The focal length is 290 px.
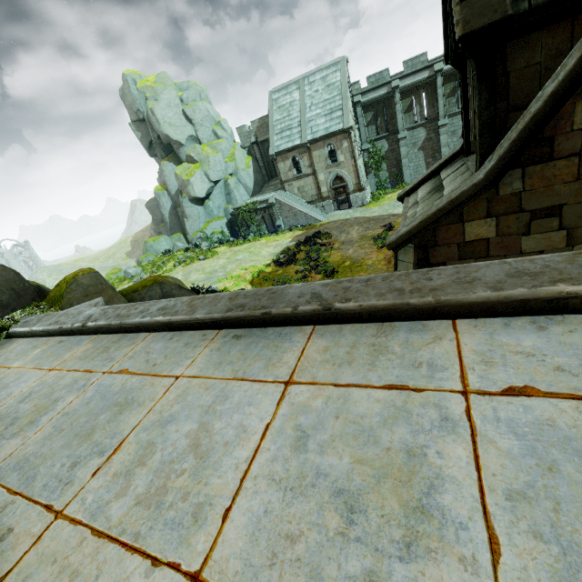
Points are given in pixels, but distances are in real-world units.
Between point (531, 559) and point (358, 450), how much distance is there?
2.71 feet

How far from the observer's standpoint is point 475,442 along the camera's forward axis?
161cm

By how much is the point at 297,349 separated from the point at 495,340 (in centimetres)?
161

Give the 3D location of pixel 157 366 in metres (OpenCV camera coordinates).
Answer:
(-1.54, 0.88, 3.37)

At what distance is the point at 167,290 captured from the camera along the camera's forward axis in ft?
42.9

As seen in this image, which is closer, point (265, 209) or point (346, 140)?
point (346, 140)

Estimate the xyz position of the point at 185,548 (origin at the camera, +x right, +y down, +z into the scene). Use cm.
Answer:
(-58, 141, 160)

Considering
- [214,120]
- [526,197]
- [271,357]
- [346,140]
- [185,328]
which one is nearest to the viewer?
[271,357]

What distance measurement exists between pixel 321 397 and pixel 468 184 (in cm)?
549

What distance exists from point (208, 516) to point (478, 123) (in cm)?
742

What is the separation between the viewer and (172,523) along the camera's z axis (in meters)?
1.74

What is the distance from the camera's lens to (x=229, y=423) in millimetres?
2283

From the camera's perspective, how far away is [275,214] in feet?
103

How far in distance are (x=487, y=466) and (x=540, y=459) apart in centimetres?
24

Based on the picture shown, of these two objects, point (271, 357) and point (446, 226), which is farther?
point (446, 226)

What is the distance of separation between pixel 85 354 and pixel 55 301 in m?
7.58

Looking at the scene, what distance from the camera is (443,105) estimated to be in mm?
27453

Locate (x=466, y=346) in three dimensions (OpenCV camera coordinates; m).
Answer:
(1.33, 0.43, 2.21)

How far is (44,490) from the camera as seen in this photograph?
2.27 meters

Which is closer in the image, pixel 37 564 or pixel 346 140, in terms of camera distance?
pixel 37 564

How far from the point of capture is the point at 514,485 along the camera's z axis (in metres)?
1.39

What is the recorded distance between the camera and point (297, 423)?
2084mm

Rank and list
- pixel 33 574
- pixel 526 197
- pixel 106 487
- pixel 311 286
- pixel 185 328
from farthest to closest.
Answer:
pixel 526 197 > pixel 185 328 > pixel 311 286 > pixel 106 487 > pixel 33 574
